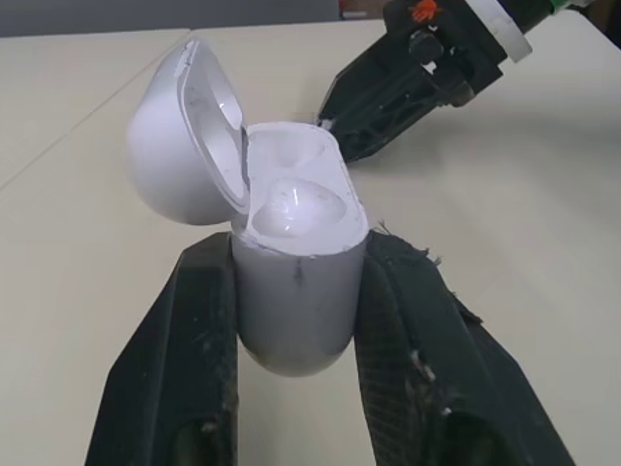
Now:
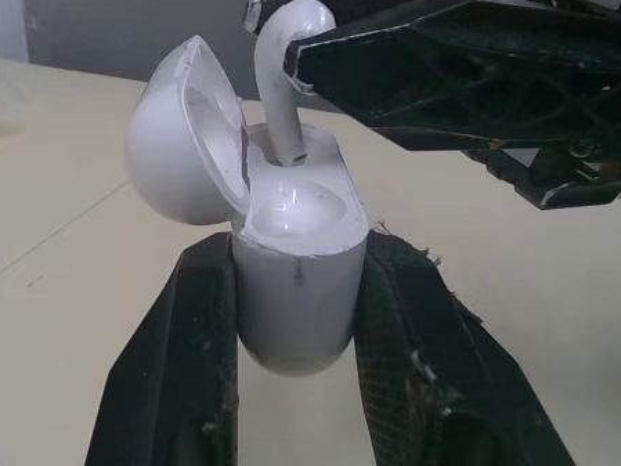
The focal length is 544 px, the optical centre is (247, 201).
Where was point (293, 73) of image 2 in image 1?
moved
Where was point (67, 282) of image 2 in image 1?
[24, 230]
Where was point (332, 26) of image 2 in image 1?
moved
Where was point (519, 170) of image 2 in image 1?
moved
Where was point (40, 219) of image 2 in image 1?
out of view
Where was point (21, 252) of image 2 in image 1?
out of view
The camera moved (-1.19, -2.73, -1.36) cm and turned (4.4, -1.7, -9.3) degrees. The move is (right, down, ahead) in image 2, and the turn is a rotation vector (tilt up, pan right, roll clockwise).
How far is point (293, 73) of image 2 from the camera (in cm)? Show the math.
In image 1: it moved, so can't triangulate
Depth by eye ≈ 8.2 cm
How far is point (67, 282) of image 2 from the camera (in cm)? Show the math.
In image 1: (24, 230)
Lens distortion: small
Without the rotation = (24, 230) rotated by (-4.4, 1.7, 9.3) degrees = (37, 236)
Disparity in y = 236 - 282 = -46 px
Pixels from centre = 236 - 201 = 35 px
Depth = (focal length * move down - pixels from centre * move ahead) / disparity = (544 * (-2.73) - 35 * (-1.36)) / (-46) = (-1485.12 - (-47.6)) / (-46) = -1437.52 / (-46) = 31.3 cm
